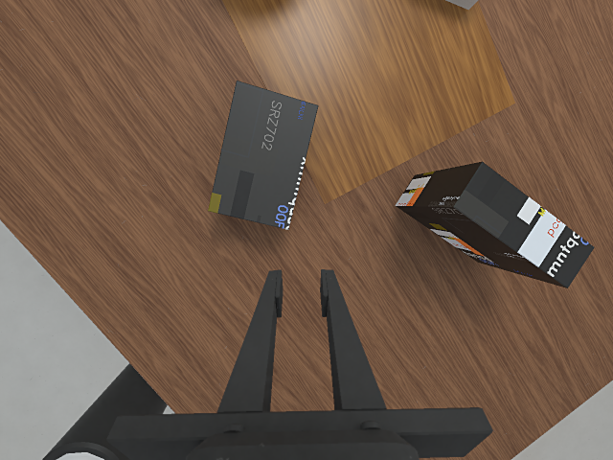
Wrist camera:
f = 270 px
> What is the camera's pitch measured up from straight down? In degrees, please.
9
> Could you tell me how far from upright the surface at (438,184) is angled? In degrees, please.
0
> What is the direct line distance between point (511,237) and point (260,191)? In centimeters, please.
22.4
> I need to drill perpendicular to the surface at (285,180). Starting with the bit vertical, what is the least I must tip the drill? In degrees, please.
0
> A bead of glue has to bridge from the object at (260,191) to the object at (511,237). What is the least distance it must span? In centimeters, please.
12.0
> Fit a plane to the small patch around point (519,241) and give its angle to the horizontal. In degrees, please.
0
